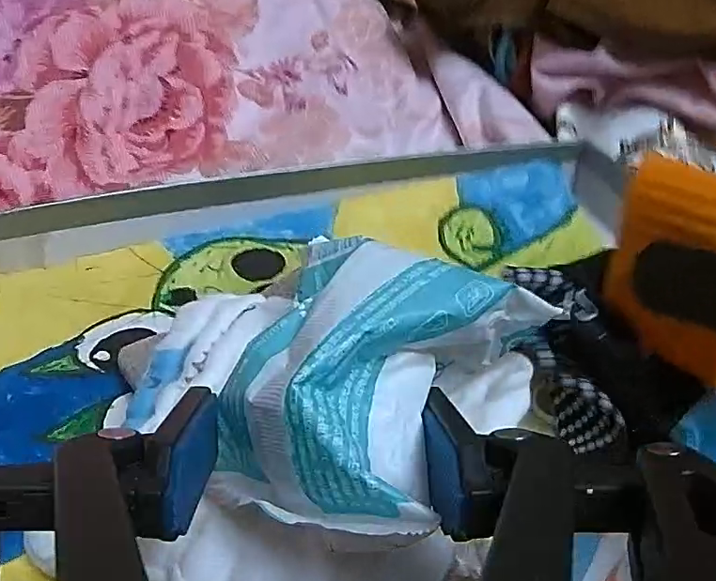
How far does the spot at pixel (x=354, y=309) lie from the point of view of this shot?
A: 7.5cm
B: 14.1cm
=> B
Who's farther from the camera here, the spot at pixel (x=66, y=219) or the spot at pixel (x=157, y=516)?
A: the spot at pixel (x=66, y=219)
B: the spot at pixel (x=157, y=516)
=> A
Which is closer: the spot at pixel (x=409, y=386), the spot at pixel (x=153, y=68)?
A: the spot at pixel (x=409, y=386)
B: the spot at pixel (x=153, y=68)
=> A
